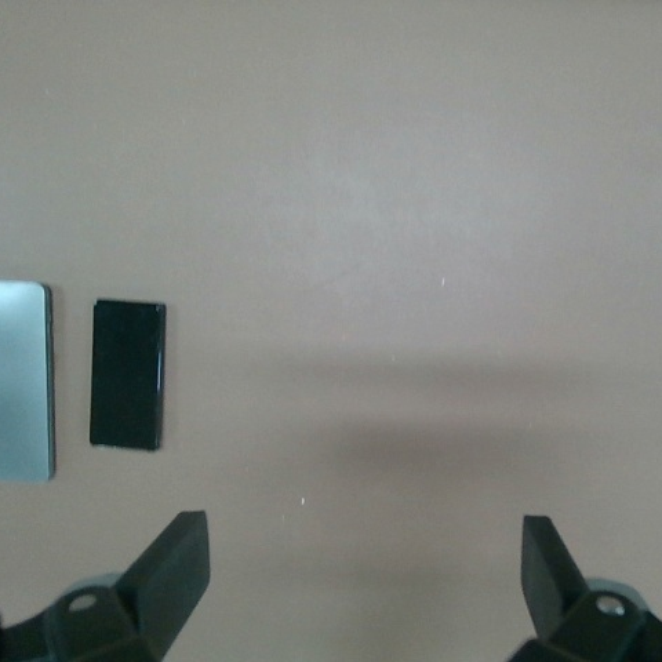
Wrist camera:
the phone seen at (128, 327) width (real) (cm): 7.7
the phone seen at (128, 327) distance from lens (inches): 21.8
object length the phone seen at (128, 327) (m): 0.155
